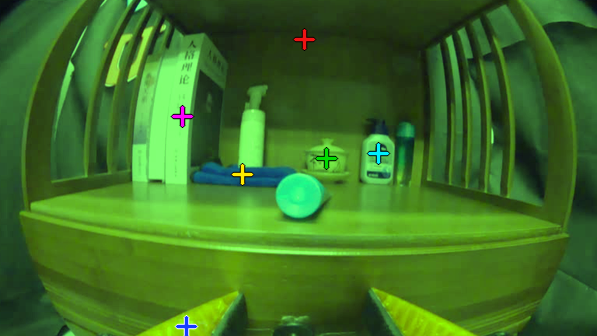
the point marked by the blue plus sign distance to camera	8.5 cm
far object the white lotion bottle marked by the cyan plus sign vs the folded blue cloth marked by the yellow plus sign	the white lotion bottle
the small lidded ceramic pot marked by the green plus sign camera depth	40.8 cm
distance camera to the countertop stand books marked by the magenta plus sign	32.1 cm
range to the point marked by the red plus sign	48.1 cm
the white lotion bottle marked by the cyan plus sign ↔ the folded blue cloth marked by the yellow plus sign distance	25.3 cm
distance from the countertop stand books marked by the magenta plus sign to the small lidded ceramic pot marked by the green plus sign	23.6 cm
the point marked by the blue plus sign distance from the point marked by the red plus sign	57.4 cm
